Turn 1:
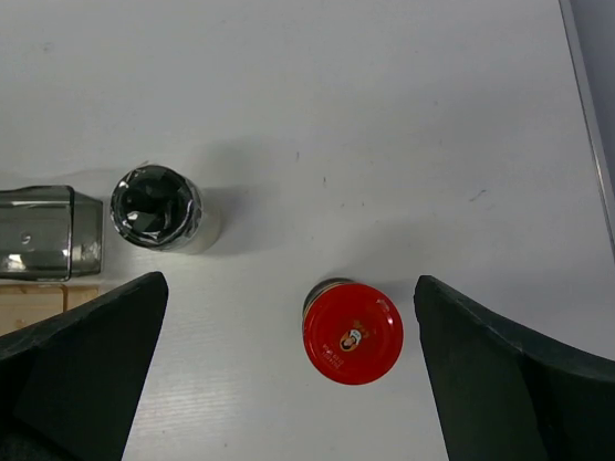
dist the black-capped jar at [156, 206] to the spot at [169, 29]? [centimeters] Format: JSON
{"result_cm": 22.9}

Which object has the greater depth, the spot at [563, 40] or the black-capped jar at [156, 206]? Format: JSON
{"result": "spot at [563, 40]"}

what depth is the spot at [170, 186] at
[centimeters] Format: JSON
{"result_cm": 31.3}

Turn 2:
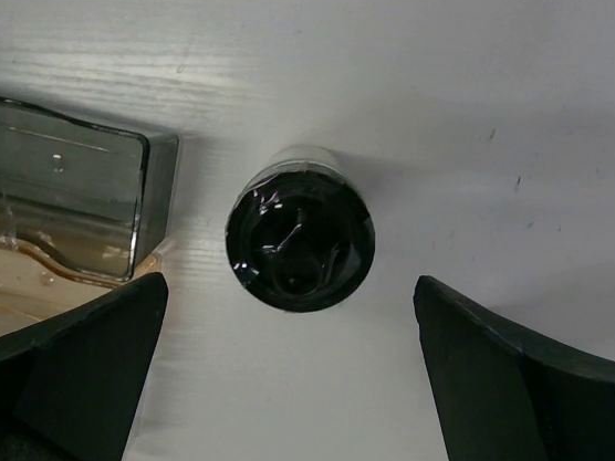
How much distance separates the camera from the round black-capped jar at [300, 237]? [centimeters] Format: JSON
{"result_cm": 16.8}

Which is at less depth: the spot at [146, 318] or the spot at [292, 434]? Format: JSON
{"result": "spot at [146, 318]"}

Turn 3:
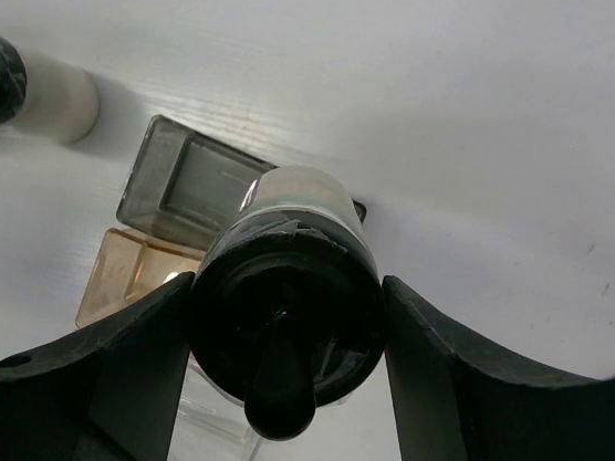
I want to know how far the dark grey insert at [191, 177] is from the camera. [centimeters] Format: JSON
{"result_cm": 35.9}

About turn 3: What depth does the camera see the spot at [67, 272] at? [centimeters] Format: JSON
{"result_cm": 37.5}

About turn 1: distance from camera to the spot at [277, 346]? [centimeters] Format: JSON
{"result_cm": 41.4}

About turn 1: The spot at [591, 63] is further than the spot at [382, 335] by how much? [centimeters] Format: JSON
{"result_cm": 15.9}

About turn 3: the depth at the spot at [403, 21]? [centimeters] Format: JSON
{"result_cm": 33.7}

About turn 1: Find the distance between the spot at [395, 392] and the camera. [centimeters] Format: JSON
{"result_cm": 41.2}

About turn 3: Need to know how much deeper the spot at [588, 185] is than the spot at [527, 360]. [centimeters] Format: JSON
{"result_cm": 26.8}

